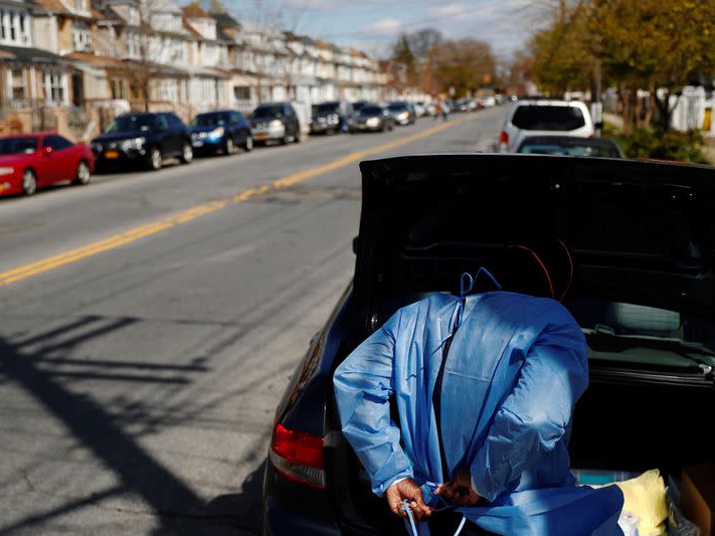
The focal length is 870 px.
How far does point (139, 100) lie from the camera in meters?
52.8

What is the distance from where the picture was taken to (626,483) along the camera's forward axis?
3.23 m

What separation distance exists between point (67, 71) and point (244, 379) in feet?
155

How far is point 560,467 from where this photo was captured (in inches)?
99.5

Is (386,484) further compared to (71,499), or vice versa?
(71,499)

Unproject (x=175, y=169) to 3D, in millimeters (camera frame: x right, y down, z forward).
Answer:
(-5572, -3016, 26622)

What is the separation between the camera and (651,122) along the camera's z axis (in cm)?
3107

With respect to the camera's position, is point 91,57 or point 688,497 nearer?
point 688,497

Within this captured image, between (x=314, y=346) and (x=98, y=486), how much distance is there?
1853 mm

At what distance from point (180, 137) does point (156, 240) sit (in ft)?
52.0

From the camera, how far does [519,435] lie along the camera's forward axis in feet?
7.66

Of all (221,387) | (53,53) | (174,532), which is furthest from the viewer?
(53,53)

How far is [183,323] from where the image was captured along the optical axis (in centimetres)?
818

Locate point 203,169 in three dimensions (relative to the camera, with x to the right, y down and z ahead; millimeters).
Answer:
(-4616, -2956, 26091)

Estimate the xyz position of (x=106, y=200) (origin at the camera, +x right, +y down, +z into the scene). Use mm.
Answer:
(-5316, -1424, 18387)

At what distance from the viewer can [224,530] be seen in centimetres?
428

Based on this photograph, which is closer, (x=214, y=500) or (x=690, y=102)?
(x=214, y=500)

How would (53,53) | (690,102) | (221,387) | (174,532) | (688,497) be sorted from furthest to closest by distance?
(53,53) → (690,102) → (221,387) → (174,532) → (688,497)

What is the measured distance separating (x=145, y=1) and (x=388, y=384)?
5008 cm

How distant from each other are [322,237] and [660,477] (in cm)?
1006

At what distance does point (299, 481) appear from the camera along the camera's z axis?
2912 millimetres

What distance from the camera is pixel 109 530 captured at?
14.1 feet

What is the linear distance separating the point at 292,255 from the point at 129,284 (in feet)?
8.15
